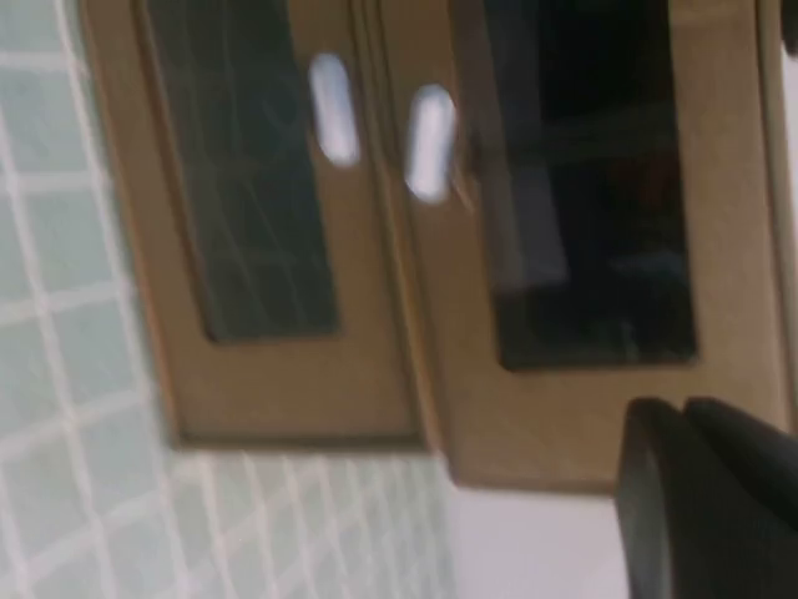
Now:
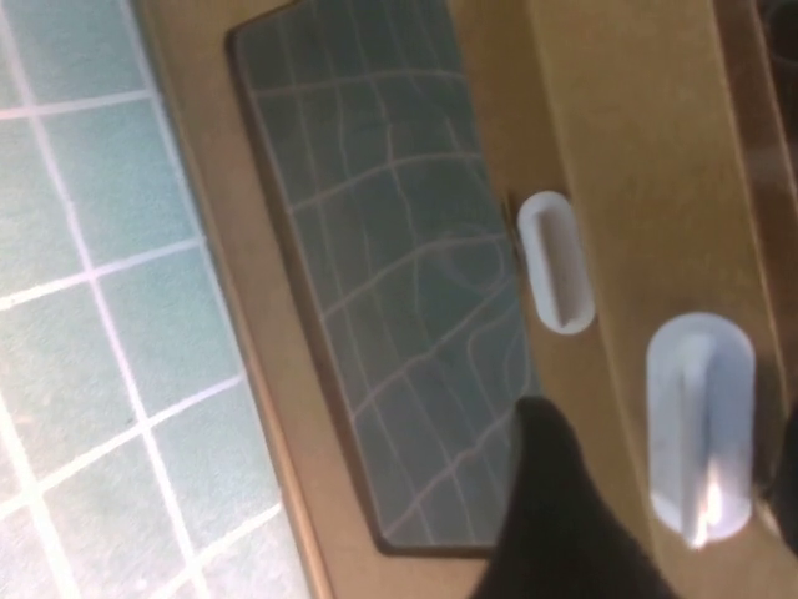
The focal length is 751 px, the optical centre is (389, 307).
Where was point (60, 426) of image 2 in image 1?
out of view
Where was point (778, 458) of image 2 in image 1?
moved
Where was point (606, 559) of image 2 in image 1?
on the gripper
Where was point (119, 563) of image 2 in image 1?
out of view
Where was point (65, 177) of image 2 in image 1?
out of view
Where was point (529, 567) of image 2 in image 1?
on the gripper
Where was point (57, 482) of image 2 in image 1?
out of view
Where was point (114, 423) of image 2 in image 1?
out of view
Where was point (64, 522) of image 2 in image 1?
out of view
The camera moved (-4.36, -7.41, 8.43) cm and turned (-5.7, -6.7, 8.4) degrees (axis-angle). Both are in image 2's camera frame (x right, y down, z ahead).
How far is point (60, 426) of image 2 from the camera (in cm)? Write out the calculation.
Match in image 1: out of view, so can't triangulate
Estimated depth ≈ 19.5 cm
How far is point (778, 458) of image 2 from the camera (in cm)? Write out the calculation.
Match in image 1: it moved, so can't triangulate
Estimated depth ≈ 11.4 cm
